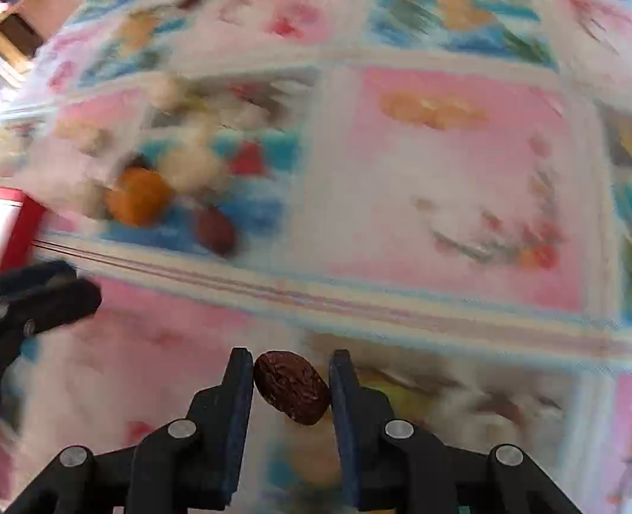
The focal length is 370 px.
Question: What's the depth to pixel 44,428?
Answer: ~16.5 centimeters

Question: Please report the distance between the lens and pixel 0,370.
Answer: ~7.7 centimeters

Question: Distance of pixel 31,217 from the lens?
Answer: ~21.6 centimeters

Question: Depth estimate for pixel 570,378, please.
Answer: ~12.0 centimeters

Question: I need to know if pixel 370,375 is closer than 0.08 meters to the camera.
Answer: no

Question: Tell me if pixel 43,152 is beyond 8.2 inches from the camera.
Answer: yes

